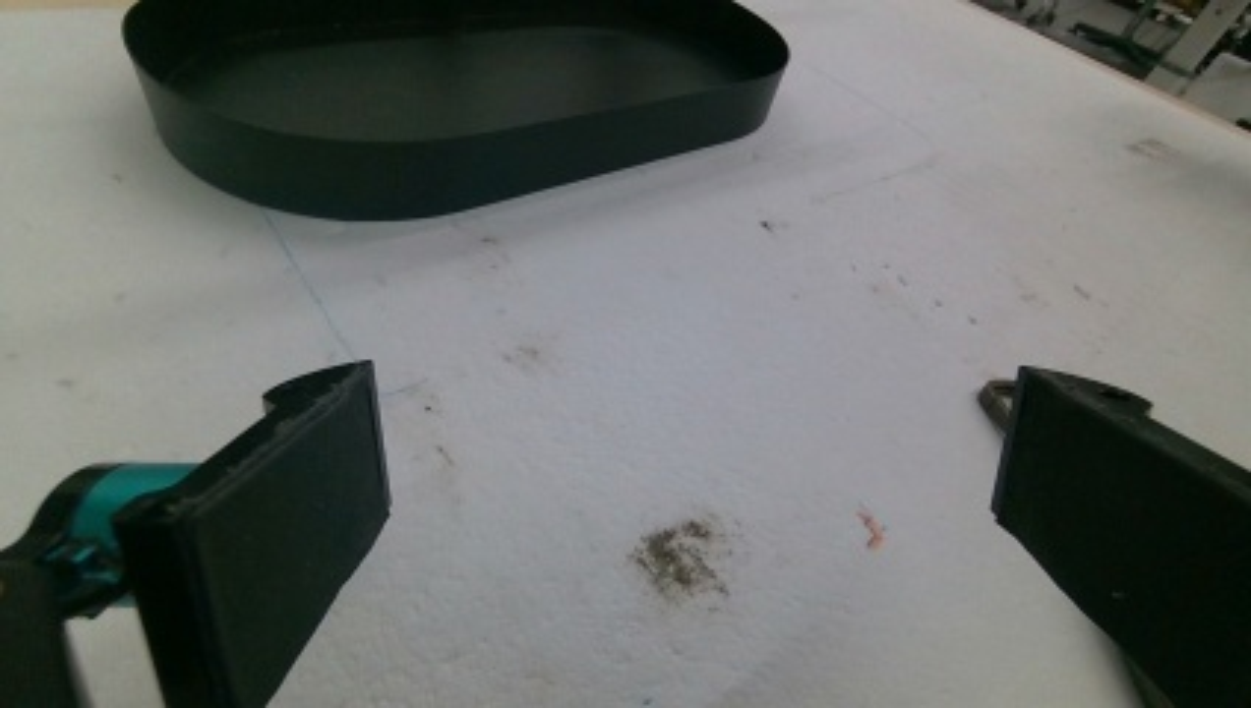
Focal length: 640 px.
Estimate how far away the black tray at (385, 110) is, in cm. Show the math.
True size ≈ 25.4 cm
Edges: (151, 109), (768, 109)
Size in pixels = 768 - 151 = 617 px
Distance from the camera = focal length · true size / size in pixels = 640 · 25.4 / 617 = 26.3 cm
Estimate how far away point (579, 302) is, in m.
0.21
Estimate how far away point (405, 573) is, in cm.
14.1
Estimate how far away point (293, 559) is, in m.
0.07
